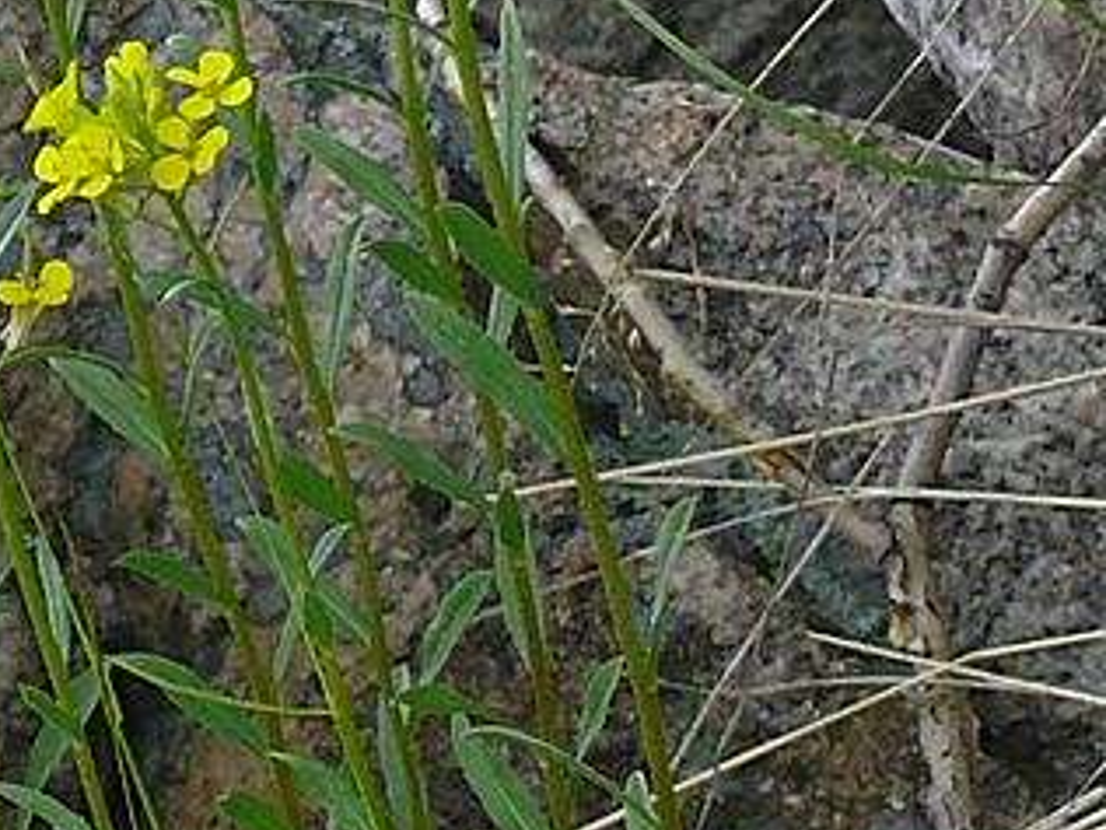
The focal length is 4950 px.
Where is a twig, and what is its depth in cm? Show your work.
Location: (666, 337)
Edges: (421, 1), (876, 562)
Size in the image = √((876 - 421)² + (562 - 1)²) = 722 px
True size ≈ 13.4 cm
Distance = focal length × true size / size in the image = 4950 × 13.4 / 722 = 91.9 cm
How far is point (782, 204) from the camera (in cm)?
96.9
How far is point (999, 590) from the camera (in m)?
0.916
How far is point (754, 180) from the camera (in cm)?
97.2
